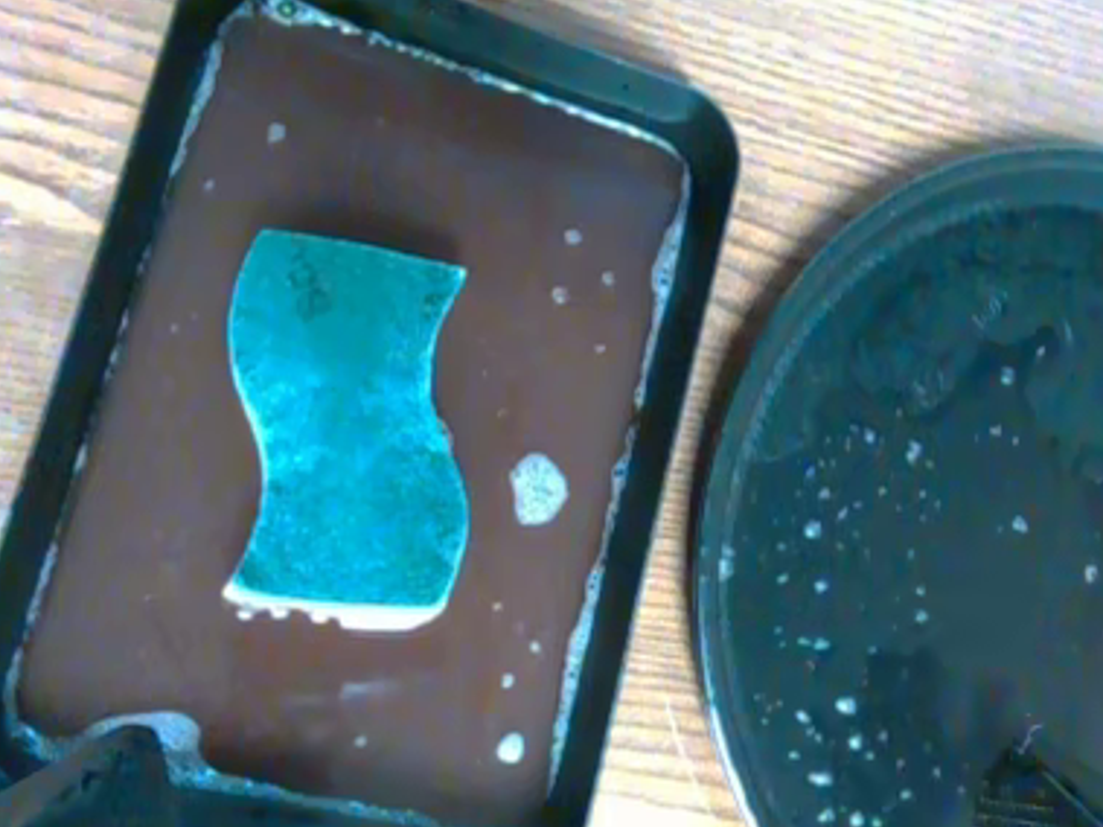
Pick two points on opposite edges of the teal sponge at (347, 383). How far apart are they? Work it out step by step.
Real size ≈ 12.4 cm
Edges: (347, 240), (347, 627)
Size in pixels = 627 - 240 = 387 px
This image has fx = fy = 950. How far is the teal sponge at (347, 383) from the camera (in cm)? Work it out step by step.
Distance from the camera = focal length × real size / size in pixels = 950 × 12.4 / 387 = 30.4 cm
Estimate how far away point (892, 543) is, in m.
0.373
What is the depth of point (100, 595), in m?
0.295
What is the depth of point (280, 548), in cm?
29.4
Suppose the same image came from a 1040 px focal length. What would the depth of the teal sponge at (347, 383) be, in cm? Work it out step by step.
Distance from the camera = focal length × real size / size in pixels = 1040 × 12.4 / 387 = 33.3 cm
